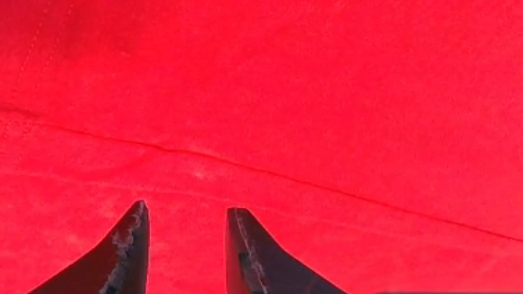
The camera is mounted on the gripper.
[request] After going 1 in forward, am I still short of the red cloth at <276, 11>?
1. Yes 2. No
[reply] 1.
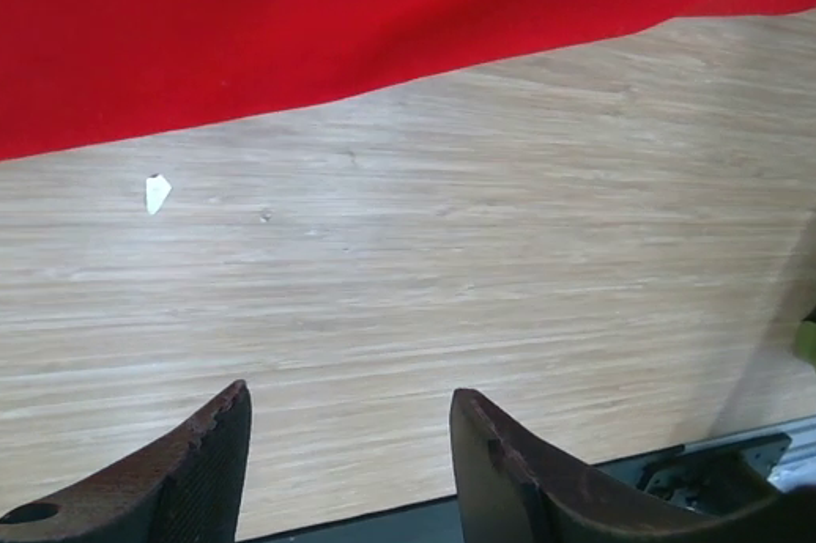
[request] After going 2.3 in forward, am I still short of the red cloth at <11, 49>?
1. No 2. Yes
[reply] 2.
